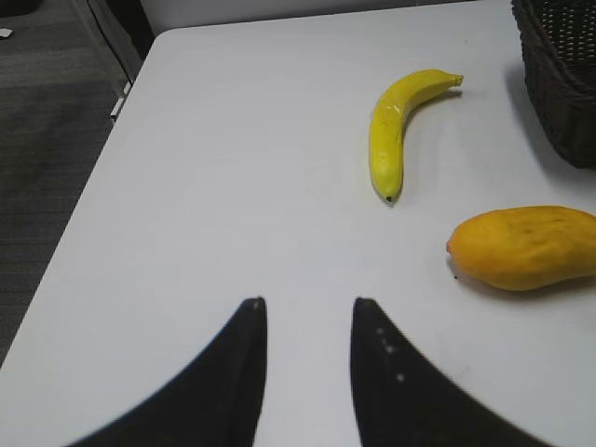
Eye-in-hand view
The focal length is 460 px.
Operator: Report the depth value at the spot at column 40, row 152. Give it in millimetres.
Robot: About 1645 mm
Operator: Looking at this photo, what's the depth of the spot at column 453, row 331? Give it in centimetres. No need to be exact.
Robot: About 33 cm
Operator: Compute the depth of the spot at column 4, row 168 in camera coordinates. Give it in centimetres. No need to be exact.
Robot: About 161 cm
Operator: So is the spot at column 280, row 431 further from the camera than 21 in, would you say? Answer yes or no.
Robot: No
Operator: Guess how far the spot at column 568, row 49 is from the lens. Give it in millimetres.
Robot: About 472 mm
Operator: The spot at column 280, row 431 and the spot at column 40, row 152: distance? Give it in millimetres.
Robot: About 1655 mm
